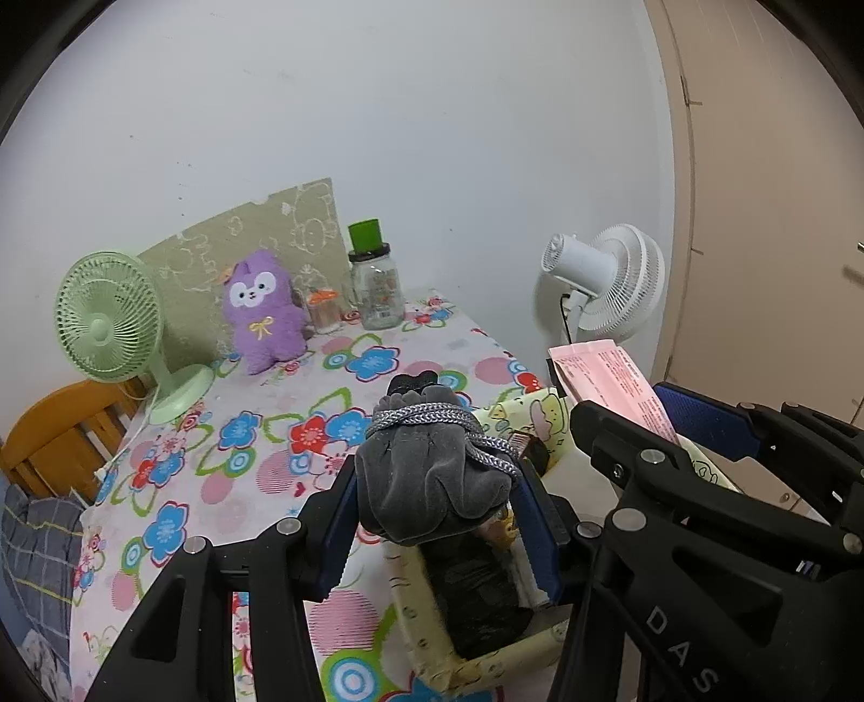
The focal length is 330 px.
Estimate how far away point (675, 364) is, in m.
1.04
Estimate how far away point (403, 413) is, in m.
0.12
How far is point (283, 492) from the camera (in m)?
0.31
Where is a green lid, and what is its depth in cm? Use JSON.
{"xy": [364, 233], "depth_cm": 49.1}
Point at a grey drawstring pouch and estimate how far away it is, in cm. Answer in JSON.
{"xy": [421, 491], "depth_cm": 9.7}
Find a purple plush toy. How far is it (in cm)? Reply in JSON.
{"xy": [268, 323], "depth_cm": 50.6}
